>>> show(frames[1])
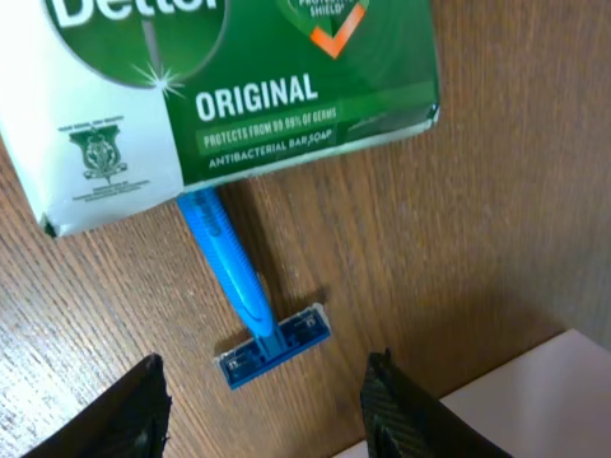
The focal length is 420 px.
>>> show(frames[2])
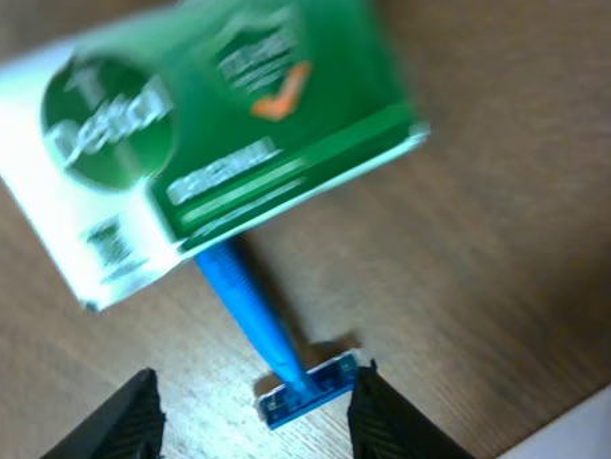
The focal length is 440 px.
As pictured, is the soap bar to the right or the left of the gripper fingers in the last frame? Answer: left
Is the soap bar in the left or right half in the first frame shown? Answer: left
